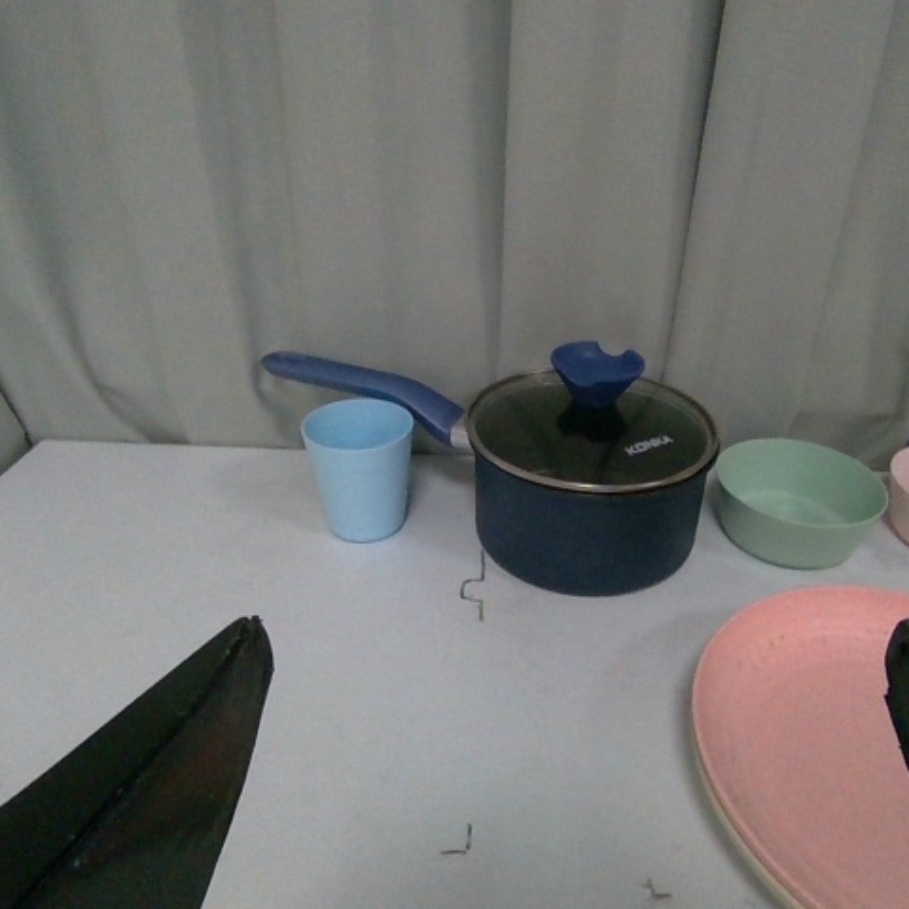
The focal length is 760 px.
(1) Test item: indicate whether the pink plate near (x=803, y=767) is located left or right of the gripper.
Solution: Right, as far as I can tell.
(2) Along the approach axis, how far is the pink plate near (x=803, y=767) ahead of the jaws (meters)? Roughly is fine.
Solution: 0.17 meters from the fingertips.
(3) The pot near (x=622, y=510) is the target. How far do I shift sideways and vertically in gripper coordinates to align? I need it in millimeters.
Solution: You'd move 69 millimeters right and 184 millimeters down.
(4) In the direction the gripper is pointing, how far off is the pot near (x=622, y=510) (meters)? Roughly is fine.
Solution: 0.31 meters or so.
